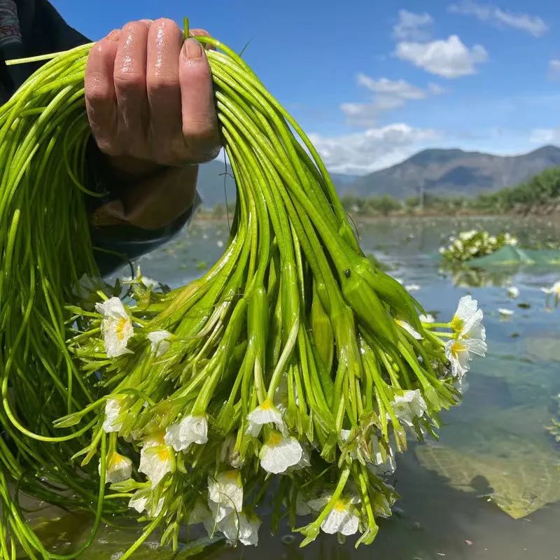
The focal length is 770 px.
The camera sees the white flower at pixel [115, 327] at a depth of 497 mm.
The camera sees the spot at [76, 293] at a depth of 576 mm.
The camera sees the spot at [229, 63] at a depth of 520 mm.
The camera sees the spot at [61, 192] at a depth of 572 mm.
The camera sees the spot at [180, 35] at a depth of 524 mm.
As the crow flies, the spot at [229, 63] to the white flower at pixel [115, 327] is 192 mm.
